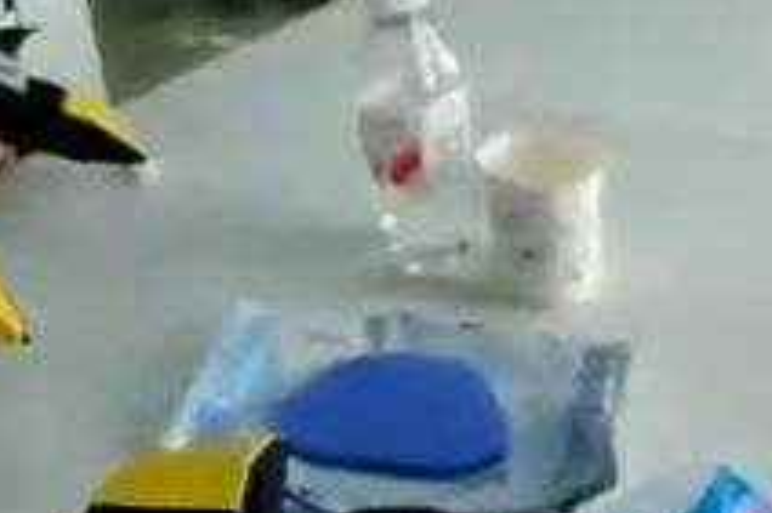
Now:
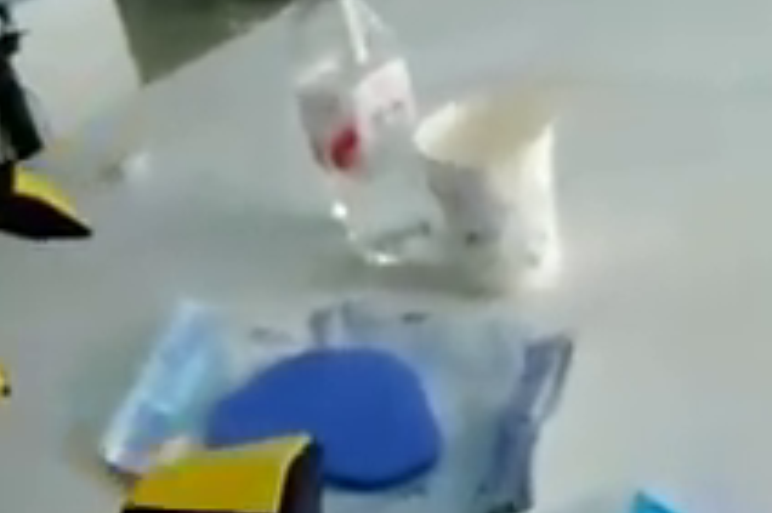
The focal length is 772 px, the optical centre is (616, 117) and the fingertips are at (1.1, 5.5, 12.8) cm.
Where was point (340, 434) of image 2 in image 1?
[403, 428]
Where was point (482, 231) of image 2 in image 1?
[539, 248]
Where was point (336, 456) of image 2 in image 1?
[400, 448]
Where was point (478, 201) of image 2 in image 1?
[540, 221]
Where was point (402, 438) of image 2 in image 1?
[471, 432]
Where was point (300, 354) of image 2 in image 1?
[357, 357]
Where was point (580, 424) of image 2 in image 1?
[643, 420]
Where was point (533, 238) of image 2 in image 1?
[580, 257]
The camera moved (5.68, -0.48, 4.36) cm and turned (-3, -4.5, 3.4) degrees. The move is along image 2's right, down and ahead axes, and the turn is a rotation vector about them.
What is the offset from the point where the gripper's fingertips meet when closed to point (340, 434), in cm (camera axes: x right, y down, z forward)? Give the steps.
Match in image 1: (403, 428)
Lens distortion: too large to triangulate
Depth ≈ 28.3 cm
Right of the camera ≈ -11.3 cm
Down from the camera ≈ 13.0 cm
From the fingertips = (right, down, depth) − fingertips = (-11.3, 13.0, 28.3) − (1.1, 5.5, 12.8) = (-12.4, 7.5, 15.5) cm
Would the fingertips close on that exact spot? no
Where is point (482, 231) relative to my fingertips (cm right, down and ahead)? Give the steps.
Match in image 1: (539, 248)
Lens distortion: small
Corrected for the turn = (539, 248) rotated by (3, 4.5, -3.4) degrees = (607, 209)
Disparity in x = 607 − 482 = 125 px
Pixels from centre = 607 − 616 = -9 px
Depth = (focal length × move right − pixels from centre × move ahead) ÷ disparity = (772 × 5.68 − (-9) × 4.36) ÷ 125 = (4384.96 − (-39.24)) ÷ 125 = 4424.2 ÷ 125 = 35.4 cm
Right of the camera ≈ -6.3 cm
Down from the camera ≈ 5.3 cm
From the fingertips = (right, down, depth) − fingertips = (-6.3, 5.3, 35.4) − (1.1, 5.5, 12.8) = (-7.4, -0.2, 22.6) cm
Would the fingertips close on that exact spot? no
